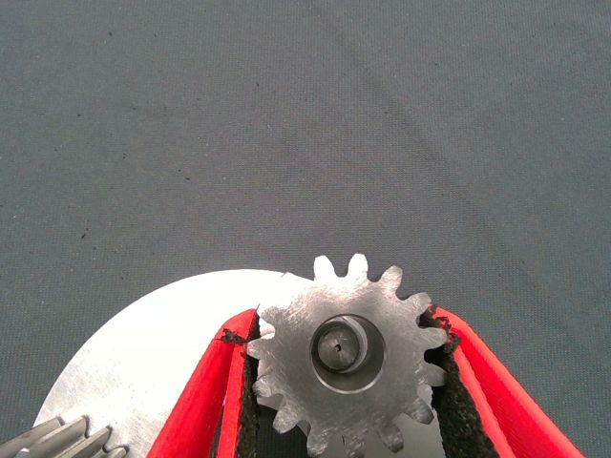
- true distance the spot at (31, 272) to the plate located at (144, 362): 2.1 inches
- the plate located at (144, 362) camera range: 4.7 inches
- the spot at (31, 272) z distance from camera: 5.1 inches
- the smaller gear located at (291, 367) camera range: 2.8 inches
- nearer item, the peg located at (340, 344) vs the spot at (15, 186): The peg located at (340, 344)
- spatial distance the peg located at (340, 344) to the smaller gear located at (291, 367): 0.5 inches
- nearer to lens (the spot at (521, 391) / the spot at (38, 218)): The spot at (521, 391)
